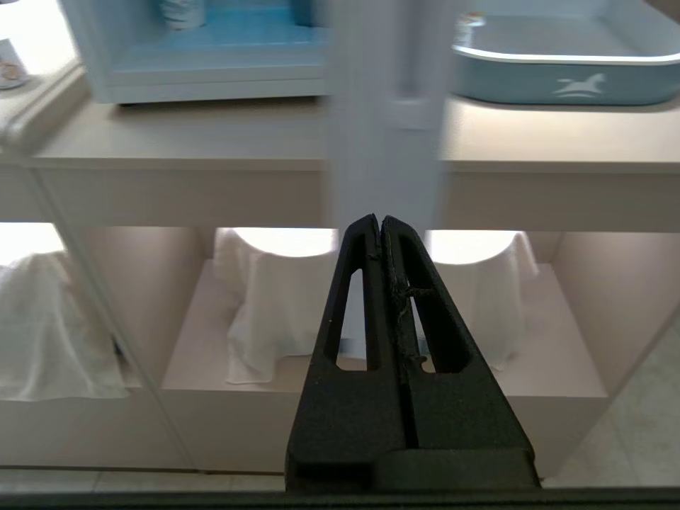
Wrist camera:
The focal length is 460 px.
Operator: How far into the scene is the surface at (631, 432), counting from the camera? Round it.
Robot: Maybe 119 cm.
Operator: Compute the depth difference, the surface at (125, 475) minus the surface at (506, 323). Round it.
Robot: My estimate is 29 cm.
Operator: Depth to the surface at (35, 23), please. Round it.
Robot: The depth is 83 cm.
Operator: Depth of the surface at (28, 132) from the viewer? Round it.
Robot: Roughly 49 cm.
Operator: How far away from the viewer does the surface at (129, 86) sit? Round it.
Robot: Roughly 54 cm.
